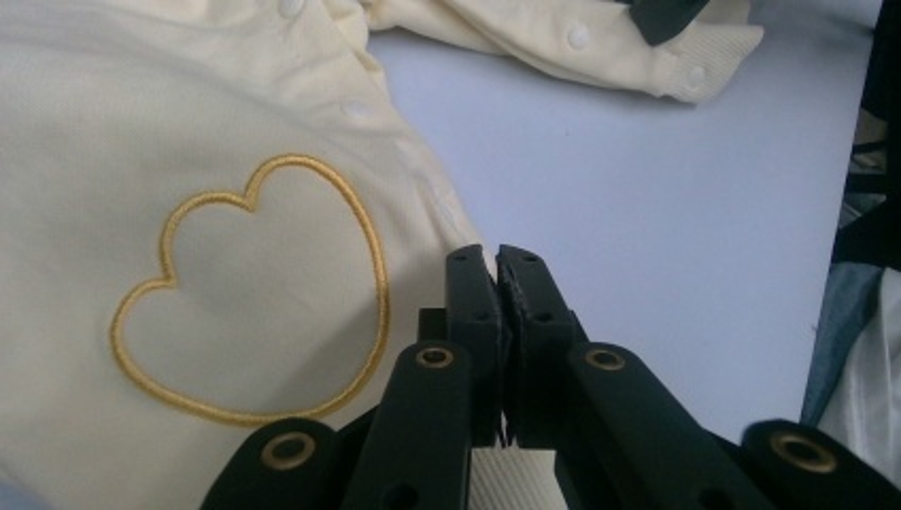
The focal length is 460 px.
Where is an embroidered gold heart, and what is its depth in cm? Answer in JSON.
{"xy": [292, 162], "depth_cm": 12.8}
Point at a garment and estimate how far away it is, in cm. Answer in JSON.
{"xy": [236, 222], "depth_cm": 11.8}
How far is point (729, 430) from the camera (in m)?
0.16
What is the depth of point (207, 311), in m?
0.11
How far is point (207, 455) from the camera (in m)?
0.10
